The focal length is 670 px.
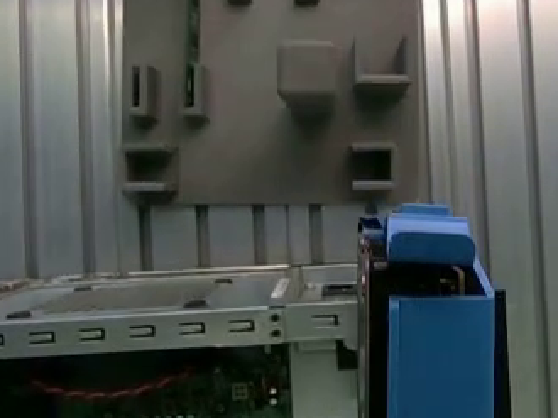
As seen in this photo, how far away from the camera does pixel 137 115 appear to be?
17.87 inches

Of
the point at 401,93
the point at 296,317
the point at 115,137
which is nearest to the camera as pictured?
the point at 296,317

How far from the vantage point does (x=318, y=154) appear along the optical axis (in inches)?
18.44

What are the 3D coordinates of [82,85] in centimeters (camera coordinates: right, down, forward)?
(-13.6, -8.7, 48.6)

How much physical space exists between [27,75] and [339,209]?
237 millimetres

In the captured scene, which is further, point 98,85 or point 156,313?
point 98,85

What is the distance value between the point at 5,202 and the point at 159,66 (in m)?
0.142

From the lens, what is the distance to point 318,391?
321 millimetres

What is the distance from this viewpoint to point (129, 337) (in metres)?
0.312

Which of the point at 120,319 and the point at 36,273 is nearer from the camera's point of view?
the point at 120,319

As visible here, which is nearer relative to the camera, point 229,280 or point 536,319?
point 229,280

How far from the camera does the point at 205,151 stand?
0.472 metres

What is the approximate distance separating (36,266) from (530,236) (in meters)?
0.348

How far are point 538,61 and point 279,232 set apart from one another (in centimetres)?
22.5

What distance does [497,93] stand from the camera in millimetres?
466

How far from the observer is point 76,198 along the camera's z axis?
488 mm

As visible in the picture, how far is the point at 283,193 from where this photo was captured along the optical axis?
0.470 metres

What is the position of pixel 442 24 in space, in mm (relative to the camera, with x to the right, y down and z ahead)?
(118, -134, 468)

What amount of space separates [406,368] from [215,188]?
1.184 ft

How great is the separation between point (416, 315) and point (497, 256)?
1.224 feet

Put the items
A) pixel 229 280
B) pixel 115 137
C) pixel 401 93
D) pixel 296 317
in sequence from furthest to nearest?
pixel 115 137
pixel 401 93
pixel 229 280
pixel 296 317

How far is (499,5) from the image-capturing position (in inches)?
18.28

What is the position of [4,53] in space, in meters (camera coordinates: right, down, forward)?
(-0.190, -0.109, 0.490)
